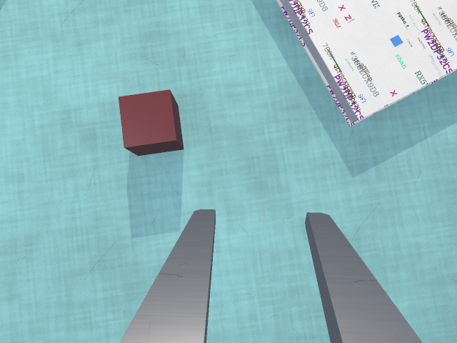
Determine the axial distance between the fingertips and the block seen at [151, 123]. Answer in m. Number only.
0.092
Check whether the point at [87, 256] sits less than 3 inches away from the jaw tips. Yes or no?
No.
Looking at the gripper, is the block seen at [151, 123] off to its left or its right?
left
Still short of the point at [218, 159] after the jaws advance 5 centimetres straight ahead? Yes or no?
Yes.
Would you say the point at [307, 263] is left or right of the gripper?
right
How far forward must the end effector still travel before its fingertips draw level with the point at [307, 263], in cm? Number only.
6.3
